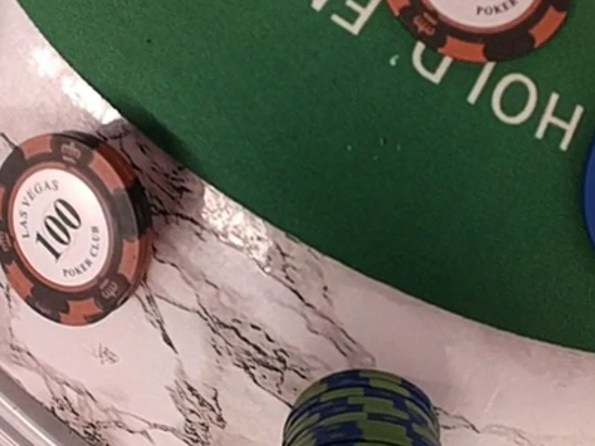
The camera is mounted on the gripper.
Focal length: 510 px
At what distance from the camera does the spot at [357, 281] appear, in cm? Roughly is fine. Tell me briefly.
11 centimetres from the camera.
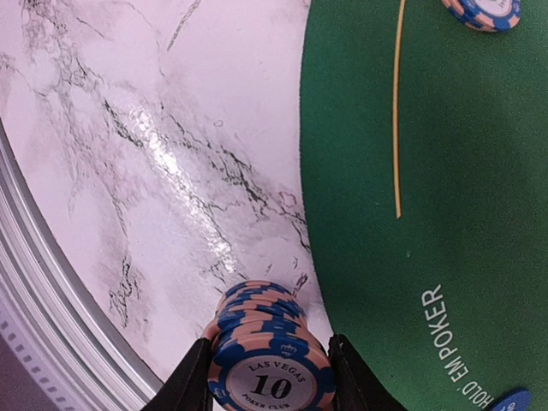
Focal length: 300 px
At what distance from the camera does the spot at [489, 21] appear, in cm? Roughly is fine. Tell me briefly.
8 centimetres from the camera.
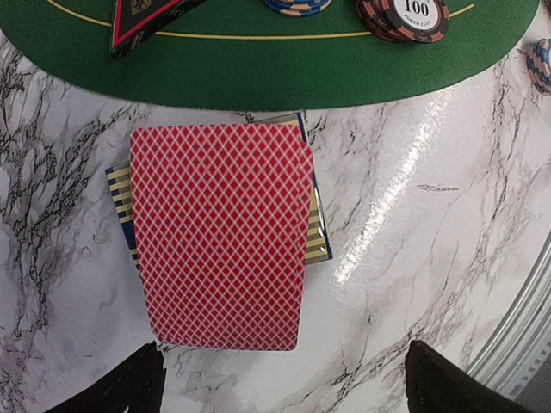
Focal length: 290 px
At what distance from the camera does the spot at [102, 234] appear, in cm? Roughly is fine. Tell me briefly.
14 centimetres from the camera.
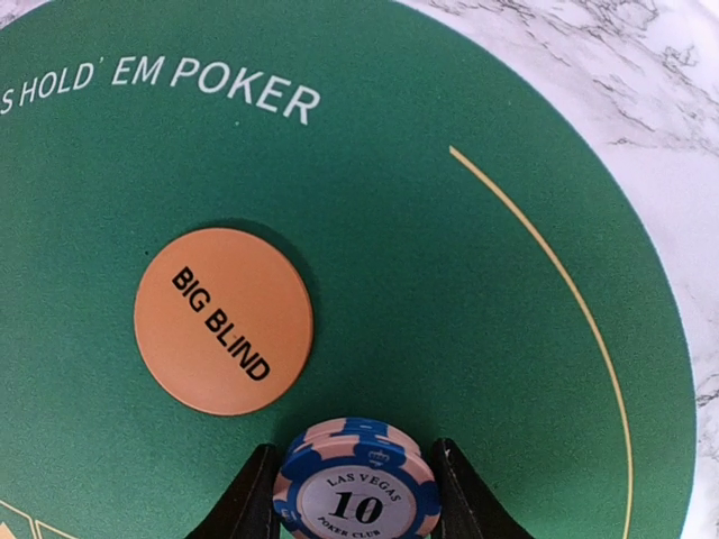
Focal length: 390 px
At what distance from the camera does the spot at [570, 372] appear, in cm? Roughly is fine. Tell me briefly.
10 centimetres from the camera.
